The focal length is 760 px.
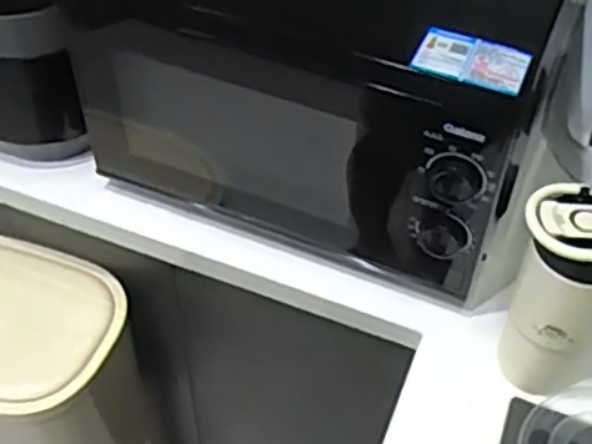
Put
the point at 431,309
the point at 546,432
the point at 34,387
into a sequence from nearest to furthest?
the point at 546,432, the point at 431,309, the point at 34,387

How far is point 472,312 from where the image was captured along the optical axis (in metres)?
0.785

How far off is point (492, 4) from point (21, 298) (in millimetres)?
664

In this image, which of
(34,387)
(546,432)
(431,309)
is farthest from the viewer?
(34,387)

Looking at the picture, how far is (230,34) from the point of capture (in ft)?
2.234

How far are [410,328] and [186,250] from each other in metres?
0.261

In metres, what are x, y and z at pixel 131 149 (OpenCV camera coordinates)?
(-0.177, -0.080, 0.832)

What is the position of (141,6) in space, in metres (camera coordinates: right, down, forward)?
(-0.161, -0.226, 0.794)

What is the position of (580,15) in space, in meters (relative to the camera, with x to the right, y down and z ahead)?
(0.340, -0.247, 0.879)

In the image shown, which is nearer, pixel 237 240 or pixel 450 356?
pixel 450 356

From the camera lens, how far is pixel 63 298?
0.952m

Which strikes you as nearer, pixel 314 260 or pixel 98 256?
pixel 314 260

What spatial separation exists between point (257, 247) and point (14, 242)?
344 millimetres

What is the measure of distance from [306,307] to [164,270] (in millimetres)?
178

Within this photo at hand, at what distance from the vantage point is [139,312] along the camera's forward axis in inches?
38.06

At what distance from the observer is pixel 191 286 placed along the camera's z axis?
887mm

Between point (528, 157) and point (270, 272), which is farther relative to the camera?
point (528, 157)

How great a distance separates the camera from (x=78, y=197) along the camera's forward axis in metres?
0.876

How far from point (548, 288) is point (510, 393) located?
14.9cm

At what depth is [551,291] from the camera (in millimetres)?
627

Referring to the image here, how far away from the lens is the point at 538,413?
70.9 centimetres

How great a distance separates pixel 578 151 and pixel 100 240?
0.568 meters

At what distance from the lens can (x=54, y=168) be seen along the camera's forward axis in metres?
0.894
